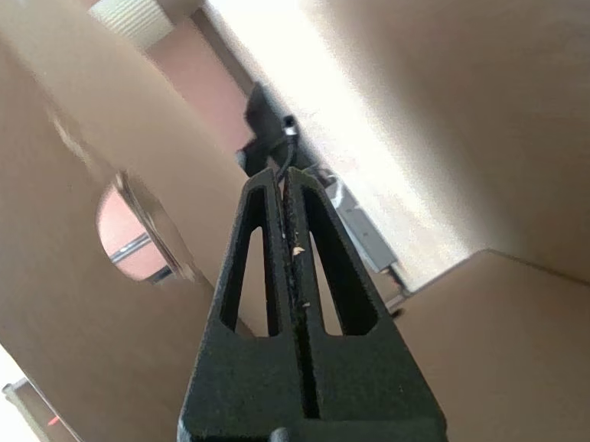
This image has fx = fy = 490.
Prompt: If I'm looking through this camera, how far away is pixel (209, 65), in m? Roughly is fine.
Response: It's roughly 1.44 m from the lens.

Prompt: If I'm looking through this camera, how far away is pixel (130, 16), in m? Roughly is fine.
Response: It's about 1.08 m away.

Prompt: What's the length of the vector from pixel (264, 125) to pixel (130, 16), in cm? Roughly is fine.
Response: About 45 cm, straight-line.

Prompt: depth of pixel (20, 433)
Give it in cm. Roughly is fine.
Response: It's roughly 154 cm from the lens.

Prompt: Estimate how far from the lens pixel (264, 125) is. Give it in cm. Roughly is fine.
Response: Roughly 135 cm.

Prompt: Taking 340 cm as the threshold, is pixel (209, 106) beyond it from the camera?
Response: Nope

